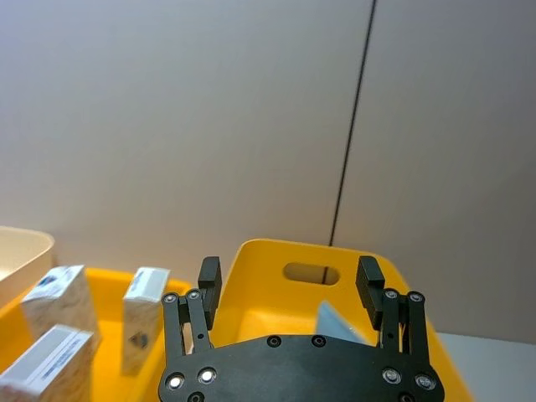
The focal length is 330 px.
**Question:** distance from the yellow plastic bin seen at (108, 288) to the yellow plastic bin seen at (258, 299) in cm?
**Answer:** 20.1 cm

